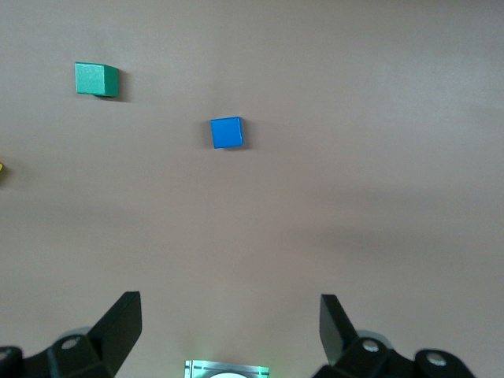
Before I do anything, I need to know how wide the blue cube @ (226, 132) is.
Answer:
Maybe 5.1 cm.
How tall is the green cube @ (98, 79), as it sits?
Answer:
I'd say 5.1 cm.
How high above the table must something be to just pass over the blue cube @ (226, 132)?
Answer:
It reaches 4.8 cm.
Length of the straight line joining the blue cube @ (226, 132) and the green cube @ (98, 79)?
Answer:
Roughly 22.7 cm in a straight line.
